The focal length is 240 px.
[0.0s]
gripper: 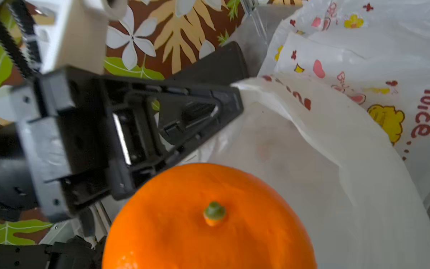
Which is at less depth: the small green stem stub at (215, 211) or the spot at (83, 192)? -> the small green stem stub at (215, 211)
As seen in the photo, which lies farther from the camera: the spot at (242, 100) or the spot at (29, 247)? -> the spot at (29, 247)
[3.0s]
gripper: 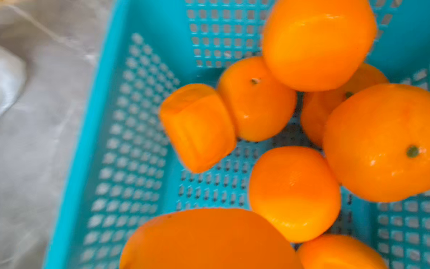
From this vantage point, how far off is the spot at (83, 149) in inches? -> 6.3 inches
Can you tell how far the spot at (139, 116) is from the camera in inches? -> 8.2 inches
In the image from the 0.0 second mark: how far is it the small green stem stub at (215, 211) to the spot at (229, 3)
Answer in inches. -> 32.3 inches
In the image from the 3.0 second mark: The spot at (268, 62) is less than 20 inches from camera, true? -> yes
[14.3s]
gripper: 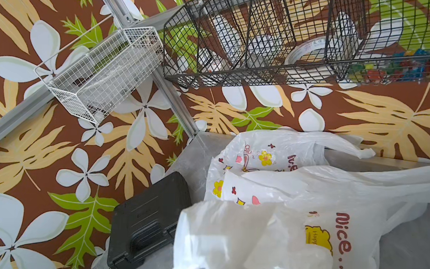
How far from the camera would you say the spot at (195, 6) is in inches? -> 20.4 inches
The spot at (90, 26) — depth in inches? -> 26.1 inches
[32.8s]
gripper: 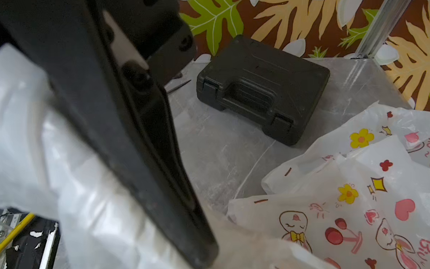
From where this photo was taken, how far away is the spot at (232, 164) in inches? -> 17.7 inches
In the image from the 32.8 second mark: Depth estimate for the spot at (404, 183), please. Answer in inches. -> 13.6 inches
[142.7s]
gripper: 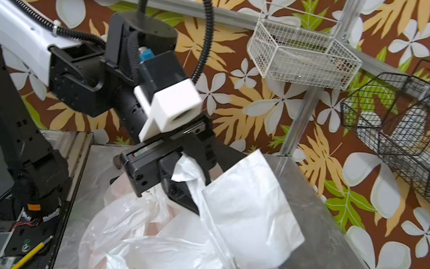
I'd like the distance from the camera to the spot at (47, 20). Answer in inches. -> 12.0 inches
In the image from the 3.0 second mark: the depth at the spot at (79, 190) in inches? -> 6.0 inches
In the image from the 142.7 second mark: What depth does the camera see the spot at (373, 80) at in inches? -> 25.9 inches
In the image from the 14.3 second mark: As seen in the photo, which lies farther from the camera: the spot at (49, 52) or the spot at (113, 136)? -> the spot at (113, 136)
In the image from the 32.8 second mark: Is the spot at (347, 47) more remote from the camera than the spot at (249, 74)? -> yes
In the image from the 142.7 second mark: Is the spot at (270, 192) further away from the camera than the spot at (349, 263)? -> no
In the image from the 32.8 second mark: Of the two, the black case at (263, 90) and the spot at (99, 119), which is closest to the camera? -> the spot at (99, 119)
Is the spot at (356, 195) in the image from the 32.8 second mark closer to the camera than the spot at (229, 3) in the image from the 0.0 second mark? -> yes
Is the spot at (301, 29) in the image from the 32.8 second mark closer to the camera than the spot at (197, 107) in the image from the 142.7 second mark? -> no
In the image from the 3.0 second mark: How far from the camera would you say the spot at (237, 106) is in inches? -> 8.5 inches
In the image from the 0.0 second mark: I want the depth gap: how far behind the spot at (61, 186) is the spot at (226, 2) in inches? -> 26.3 inches
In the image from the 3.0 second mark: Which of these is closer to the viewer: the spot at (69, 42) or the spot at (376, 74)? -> the spot at (376, 74)
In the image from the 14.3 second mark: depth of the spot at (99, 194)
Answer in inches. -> 28.5 inches
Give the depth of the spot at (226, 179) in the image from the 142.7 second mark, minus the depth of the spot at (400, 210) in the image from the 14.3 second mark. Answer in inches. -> -10.1 inches
